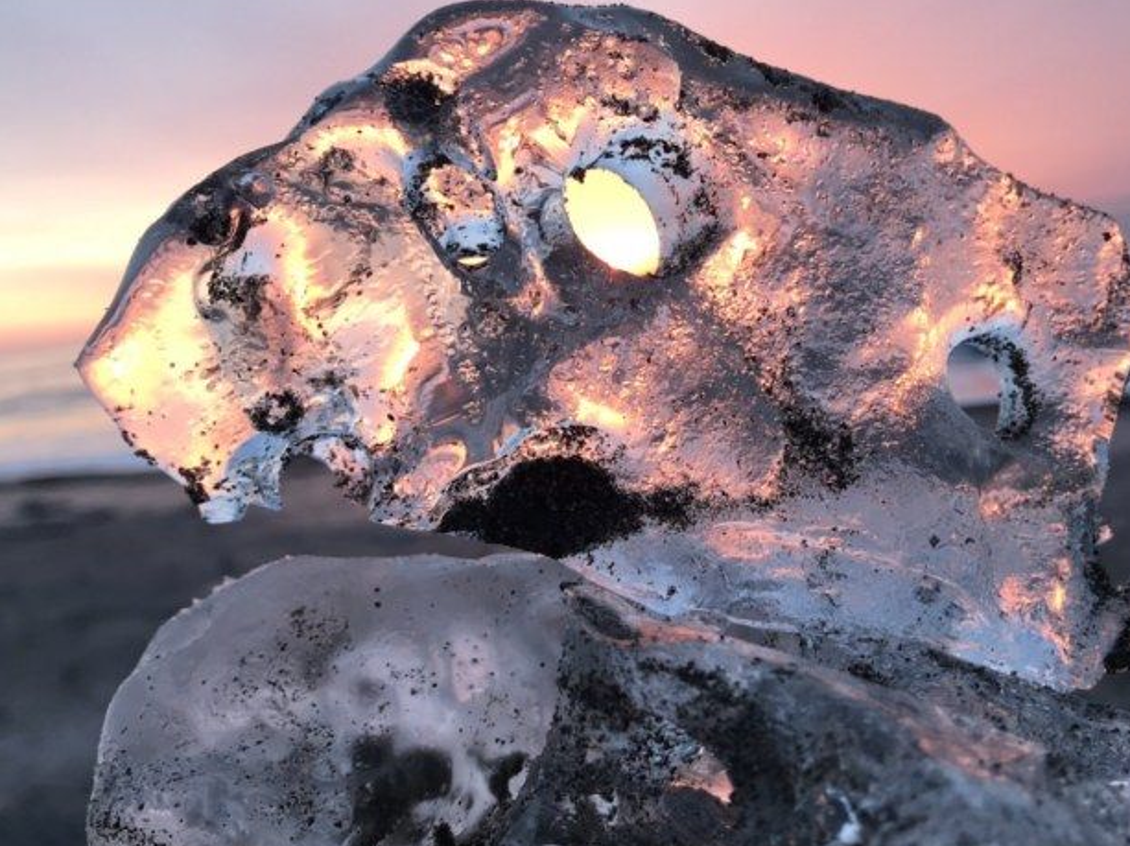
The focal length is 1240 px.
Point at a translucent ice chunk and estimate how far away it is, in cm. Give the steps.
Position in the image: (670, 364)
Endpoints: (153, 231), (1105, 437)
Span in pixels = sqrt((1105 - 153)**2 + (437 - 231)**2) = 974 px
Real span ~ 24.0 cm
Depth = focal length * real span / span in pixels = 1240 * 24.0 / 974 = 30.6 cm
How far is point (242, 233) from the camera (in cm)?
27.8
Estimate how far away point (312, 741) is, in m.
0.34
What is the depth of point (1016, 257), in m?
0.33
